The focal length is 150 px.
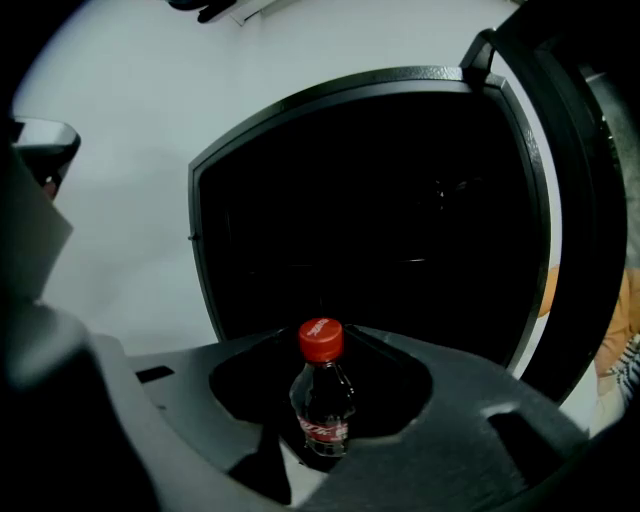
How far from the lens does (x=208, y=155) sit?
14.4 cm

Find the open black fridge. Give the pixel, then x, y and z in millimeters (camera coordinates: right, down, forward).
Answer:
[197,240], at (-159, -18, 163)

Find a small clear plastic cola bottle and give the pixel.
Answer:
(323, 400)

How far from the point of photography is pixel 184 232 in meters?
0.384

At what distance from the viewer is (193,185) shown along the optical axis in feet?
0.511

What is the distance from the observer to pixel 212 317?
0.588 feet

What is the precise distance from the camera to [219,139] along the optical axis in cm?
13.7

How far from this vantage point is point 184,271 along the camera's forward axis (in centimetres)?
38.0

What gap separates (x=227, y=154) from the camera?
140 mm

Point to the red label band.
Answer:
[325, 432]

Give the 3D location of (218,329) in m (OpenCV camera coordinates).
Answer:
(-0.147, 0.109, 0.180)

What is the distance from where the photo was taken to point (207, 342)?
1.343 ft

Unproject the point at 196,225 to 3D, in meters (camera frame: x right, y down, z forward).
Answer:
(-0.160, -0.037, 0.161)
